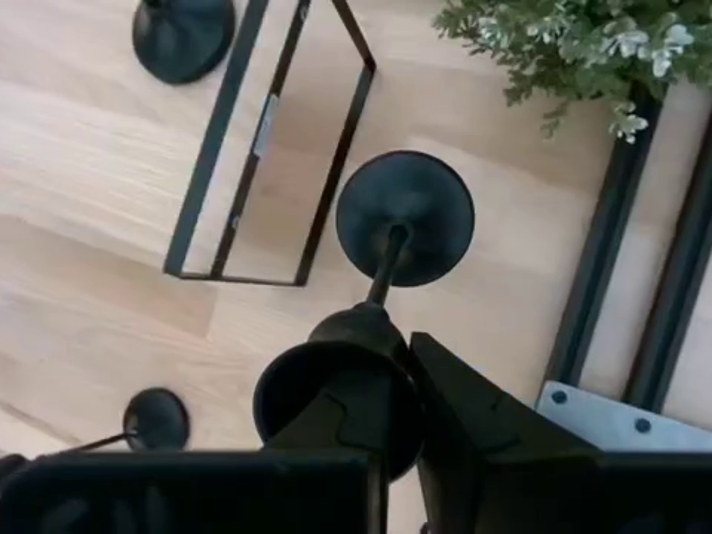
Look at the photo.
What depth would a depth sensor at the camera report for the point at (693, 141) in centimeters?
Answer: about 33.9 cm
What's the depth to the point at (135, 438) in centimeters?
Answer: about 44.3 cm
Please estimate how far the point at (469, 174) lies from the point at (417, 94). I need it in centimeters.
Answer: about 8.2 cm
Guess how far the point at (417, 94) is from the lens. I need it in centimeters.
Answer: about 40.1 cm
